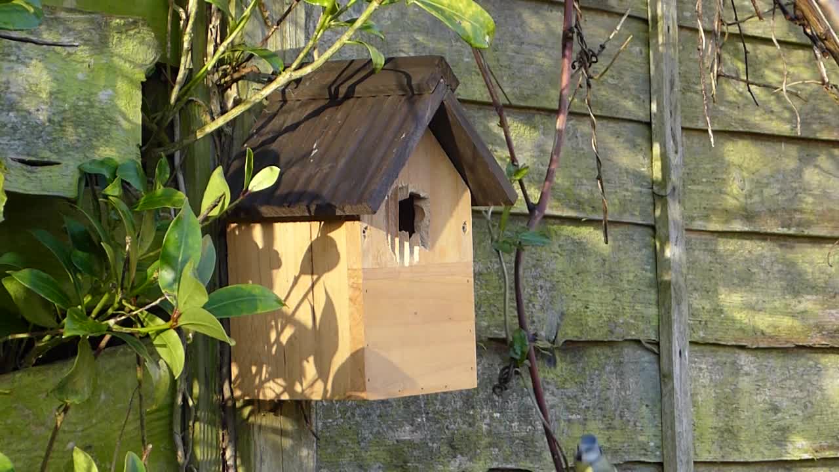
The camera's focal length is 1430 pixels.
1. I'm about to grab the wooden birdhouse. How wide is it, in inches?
roughly 7.5 inches
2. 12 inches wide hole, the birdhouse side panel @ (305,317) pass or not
yes
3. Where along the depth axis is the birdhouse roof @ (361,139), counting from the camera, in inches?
Around 44.2 inches.
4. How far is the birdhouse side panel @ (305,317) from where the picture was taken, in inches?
Around 44.2 inches.
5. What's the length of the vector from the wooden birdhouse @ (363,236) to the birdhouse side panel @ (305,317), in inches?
Somewhere around 3.2 inches.
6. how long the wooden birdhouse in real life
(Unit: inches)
10.7 inches or so.
